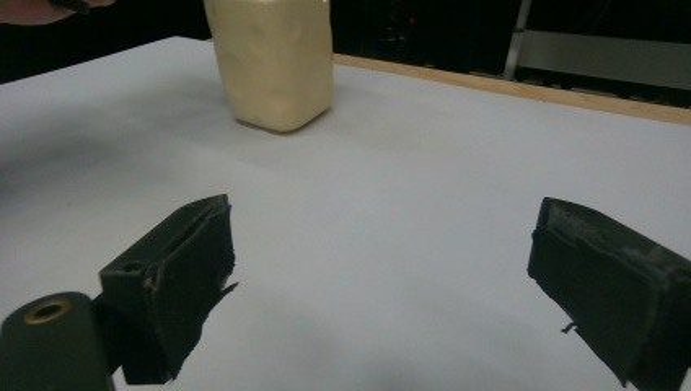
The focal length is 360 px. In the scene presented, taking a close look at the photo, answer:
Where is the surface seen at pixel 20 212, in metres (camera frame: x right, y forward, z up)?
(-0.225, 0.244, -0.012)

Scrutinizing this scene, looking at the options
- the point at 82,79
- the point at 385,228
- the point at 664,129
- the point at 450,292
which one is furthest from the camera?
the point at 82,79

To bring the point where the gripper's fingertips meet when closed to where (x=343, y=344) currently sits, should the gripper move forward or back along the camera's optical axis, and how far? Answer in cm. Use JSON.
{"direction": "forward", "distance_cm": 4.8}

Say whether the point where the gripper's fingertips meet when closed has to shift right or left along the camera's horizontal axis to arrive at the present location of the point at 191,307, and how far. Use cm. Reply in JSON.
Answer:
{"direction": "left", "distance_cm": 4.0}

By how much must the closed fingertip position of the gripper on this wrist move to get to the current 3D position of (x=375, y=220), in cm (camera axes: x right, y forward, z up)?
(1.1, 11.3, -1.0)

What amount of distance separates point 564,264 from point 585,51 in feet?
5.555

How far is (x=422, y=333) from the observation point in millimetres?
164

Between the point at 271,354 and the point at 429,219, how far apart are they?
0.401 feet

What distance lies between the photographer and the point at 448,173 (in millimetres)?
263

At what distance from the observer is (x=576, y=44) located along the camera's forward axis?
139.5 centimetres

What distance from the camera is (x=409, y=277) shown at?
0.620 feet

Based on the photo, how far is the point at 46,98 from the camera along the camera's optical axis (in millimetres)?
412

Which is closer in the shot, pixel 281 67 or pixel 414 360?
pixel 414 360

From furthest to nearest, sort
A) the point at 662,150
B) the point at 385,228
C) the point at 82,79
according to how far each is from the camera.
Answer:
1. the point at 82,79
2. the point at 662,150
3. the point at 385,228

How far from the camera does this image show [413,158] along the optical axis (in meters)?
0.281

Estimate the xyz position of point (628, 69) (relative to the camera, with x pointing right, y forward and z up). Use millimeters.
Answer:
(1081, 1342, 481)

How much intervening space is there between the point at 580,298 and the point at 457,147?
23.0 centimetres

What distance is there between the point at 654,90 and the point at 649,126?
148.9 centimetres

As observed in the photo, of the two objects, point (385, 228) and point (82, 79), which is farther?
point (82, 79)

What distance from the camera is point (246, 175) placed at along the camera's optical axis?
0.272 meters

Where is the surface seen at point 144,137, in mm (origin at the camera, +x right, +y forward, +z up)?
(-185, 325, 53)

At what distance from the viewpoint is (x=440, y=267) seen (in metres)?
0.193

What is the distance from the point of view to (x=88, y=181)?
0.271 meters

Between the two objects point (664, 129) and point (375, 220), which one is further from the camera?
point (664, 129)

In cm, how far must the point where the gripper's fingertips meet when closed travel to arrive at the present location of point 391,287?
8.5

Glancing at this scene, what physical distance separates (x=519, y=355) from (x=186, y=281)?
0.146m

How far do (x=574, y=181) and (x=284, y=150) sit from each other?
8.65 inches
